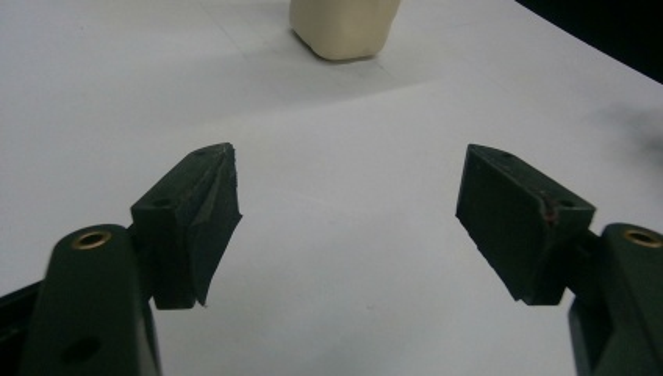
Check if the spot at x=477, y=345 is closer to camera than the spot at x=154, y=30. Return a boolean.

True

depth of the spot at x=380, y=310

17.8 cm

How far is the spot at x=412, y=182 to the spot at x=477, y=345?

11.1 cm

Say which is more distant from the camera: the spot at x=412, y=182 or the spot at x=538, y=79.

The spot at x=538, y=79

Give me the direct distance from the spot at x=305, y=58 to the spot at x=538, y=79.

28.8 cm

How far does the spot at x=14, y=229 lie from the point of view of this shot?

16.3 cm

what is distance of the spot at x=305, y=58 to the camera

31.8 cm

